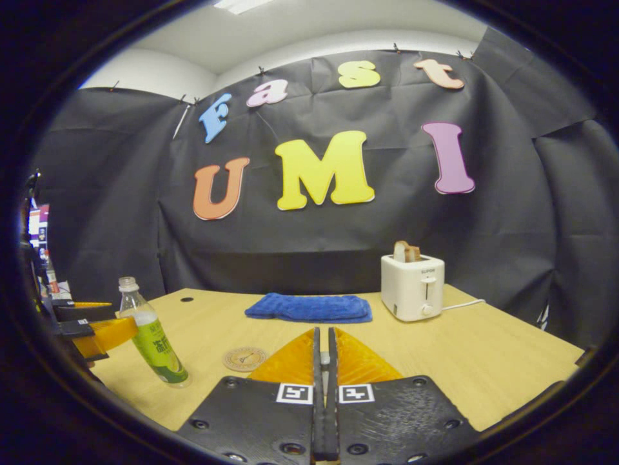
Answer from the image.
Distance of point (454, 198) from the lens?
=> 54 centimetres.
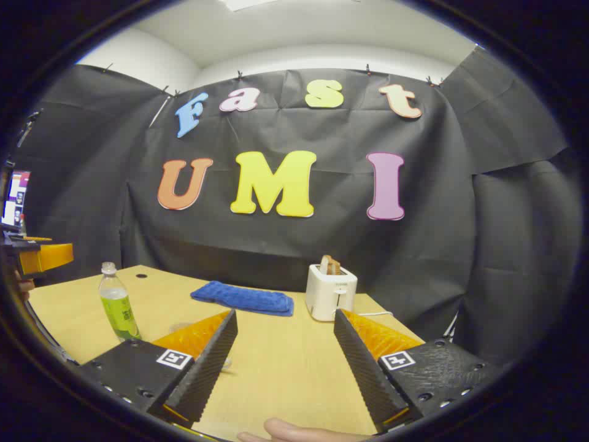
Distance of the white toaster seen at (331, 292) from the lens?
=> 51 centimetres.
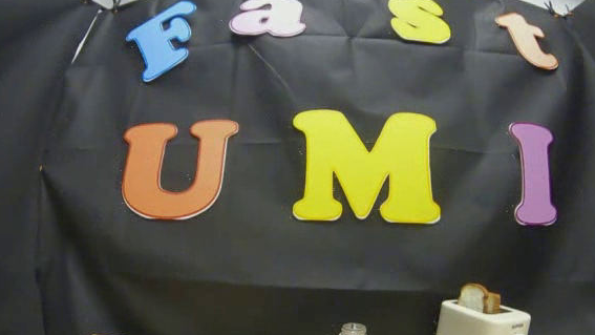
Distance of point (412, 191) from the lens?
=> 71 centimetres.
